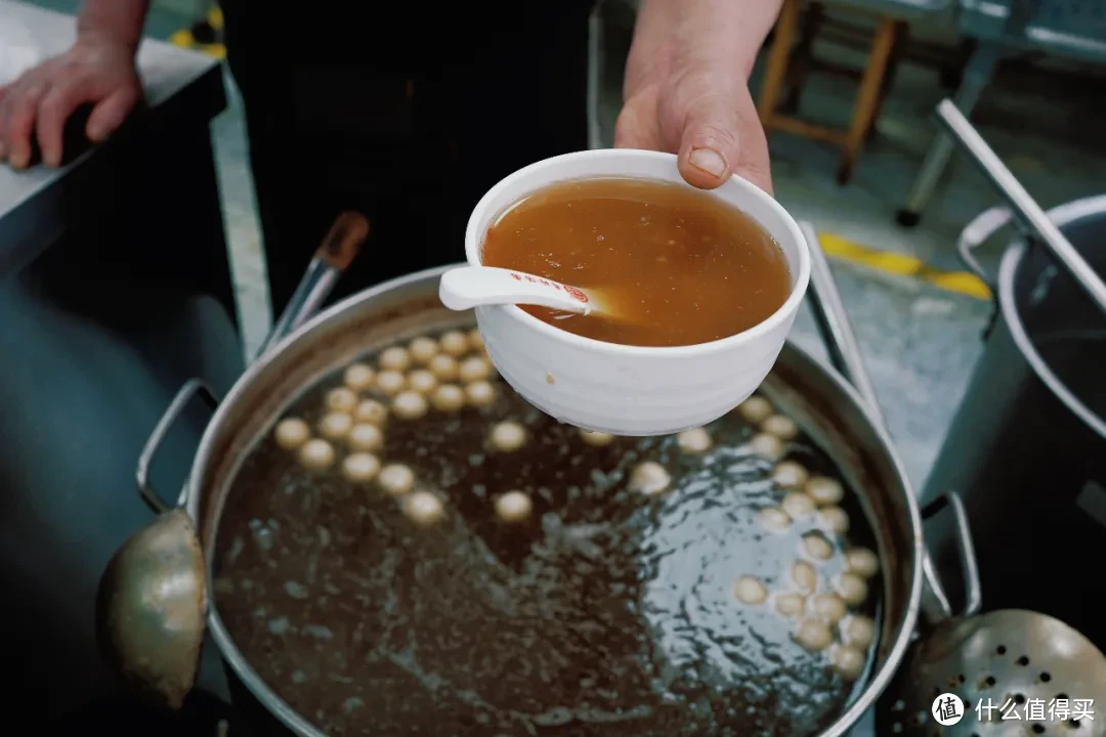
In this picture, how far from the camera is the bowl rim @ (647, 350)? Close to 22.5 inches.
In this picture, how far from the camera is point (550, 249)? Close to 25.2 inches.
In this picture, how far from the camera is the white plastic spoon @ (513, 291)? Close to 22.4 inches.
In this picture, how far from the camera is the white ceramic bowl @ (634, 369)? Close to 22.8 inches.
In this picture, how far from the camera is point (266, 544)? Close to 31.9 inches.
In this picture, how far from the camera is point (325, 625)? Close to 30.3 inches.
